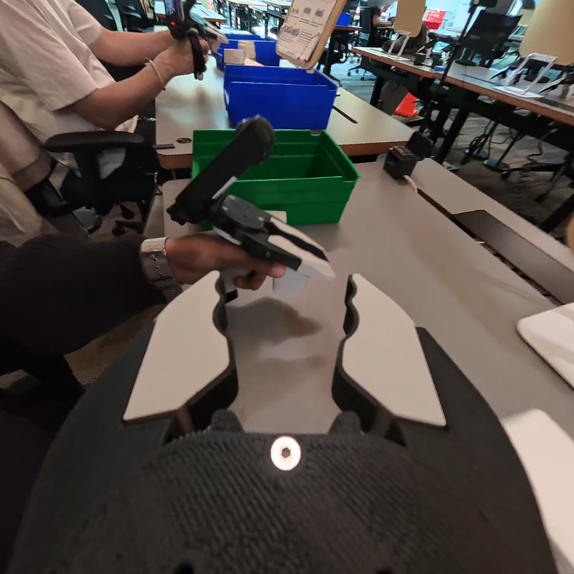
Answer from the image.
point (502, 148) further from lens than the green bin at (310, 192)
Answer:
Yes
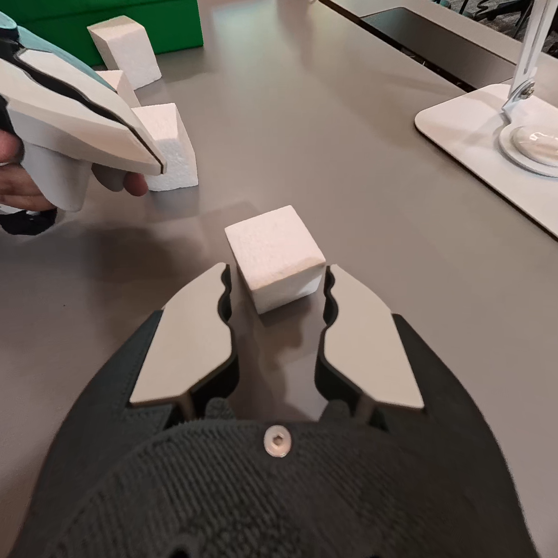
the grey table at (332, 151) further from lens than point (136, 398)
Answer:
Yes
